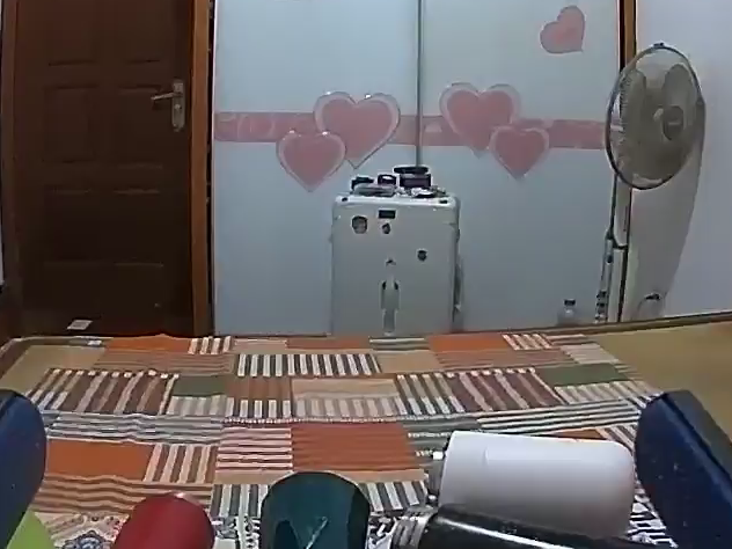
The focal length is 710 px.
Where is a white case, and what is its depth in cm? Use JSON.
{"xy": [395, 248], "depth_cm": 201.9}
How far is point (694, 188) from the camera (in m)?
2.087
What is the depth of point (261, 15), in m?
2.306
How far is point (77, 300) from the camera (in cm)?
289.4
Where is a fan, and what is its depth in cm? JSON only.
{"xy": [652, 123], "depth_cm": 191.8}
